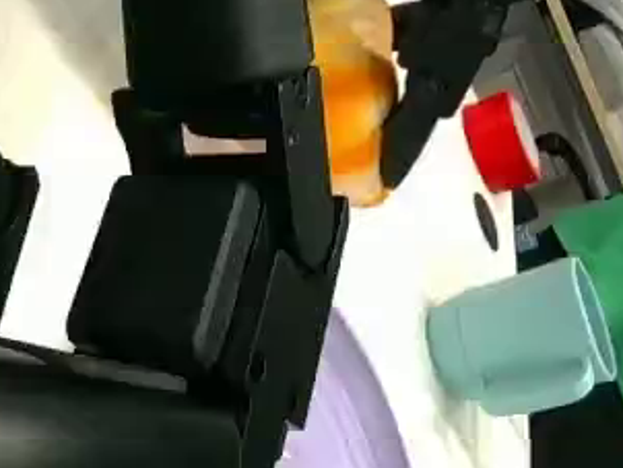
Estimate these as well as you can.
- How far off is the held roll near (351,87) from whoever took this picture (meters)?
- 0.228 meters
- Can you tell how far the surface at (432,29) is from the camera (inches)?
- 9.1 inches
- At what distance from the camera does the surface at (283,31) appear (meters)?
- 0.091 meters
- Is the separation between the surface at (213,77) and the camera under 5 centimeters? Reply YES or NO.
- NO
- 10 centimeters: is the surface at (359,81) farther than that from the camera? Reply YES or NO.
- YES
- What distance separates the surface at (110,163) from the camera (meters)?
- 0.244 meters
